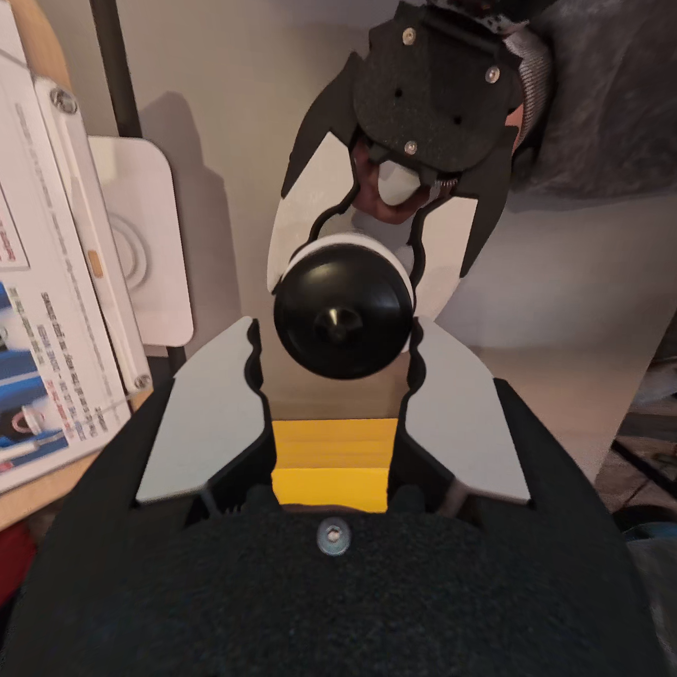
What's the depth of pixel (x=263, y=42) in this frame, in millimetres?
Maybe 254mm.
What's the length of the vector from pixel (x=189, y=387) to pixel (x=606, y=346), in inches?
About 17.1in apart.
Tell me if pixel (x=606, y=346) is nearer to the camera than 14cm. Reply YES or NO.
NO
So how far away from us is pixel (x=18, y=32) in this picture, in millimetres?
That's 163mm.
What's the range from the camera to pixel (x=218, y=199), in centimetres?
Depth: 30.5cm.
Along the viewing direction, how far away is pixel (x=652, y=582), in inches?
13.0in from the camera.
